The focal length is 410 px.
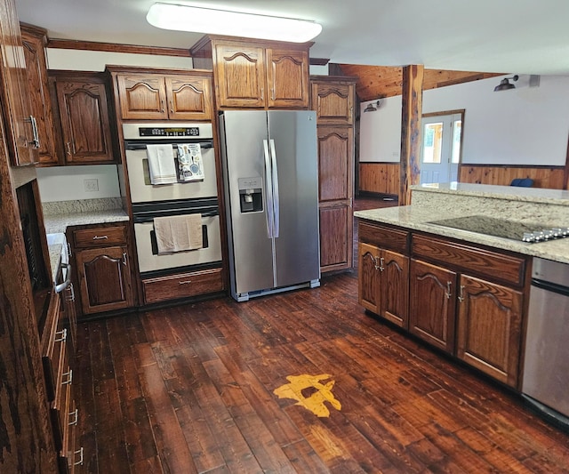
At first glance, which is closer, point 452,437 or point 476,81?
point 452,437

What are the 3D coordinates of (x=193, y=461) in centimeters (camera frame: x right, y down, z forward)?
(-41, 101, 184)

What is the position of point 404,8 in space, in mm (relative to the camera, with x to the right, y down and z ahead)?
(864, -1650, 2961)

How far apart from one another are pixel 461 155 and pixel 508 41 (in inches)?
177

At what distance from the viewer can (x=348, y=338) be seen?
2969 mm

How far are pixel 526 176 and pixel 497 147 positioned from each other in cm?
78

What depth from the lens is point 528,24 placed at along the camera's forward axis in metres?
3.56

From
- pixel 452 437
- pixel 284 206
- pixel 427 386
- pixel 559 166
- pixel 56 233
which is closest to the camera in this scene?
pixel 452 437

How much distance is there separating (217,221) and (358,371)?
183cm

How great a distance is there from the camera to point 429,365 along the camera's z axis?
2564mm

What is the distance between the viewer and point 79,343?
3027 mm

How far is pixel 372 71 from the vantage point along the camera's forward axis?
9.80 meters

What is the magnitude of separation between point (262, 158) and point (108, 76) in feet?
4.53

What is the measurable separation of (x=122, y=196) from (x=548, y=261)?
3.26 m

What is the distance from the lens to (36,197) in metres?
1.81

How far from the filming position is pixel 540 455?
1.79 m

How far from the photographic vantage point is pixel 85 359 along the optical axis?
2781 mm

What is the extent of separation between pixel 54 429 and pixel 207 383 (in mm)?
1269

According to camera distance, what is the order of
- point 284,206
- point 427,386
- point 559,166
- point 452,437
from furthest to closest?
point 559,166 > point 284,206 > point 427,386 > point 452,437

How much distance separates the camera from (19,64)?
4.85 ft

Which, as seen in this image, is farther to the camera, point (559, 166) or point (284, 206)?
point (559, 166)

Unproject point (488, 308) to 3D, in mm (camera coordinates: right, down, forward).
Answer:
(1111, 387, 2232)

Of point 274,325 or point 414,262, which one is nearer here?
point 414,262
